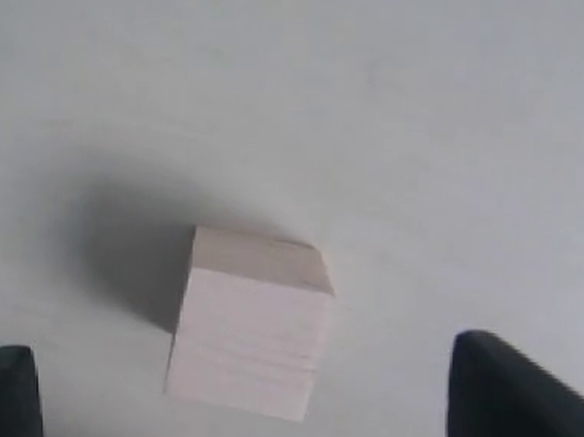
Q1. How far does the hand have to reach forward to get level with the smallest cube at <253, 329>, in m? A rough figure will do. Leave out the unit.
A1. 0.08

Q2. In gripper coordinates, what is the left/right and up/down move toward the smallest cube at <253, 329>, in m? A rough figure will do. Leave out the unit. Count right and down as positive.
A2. [0.01, 0.04]

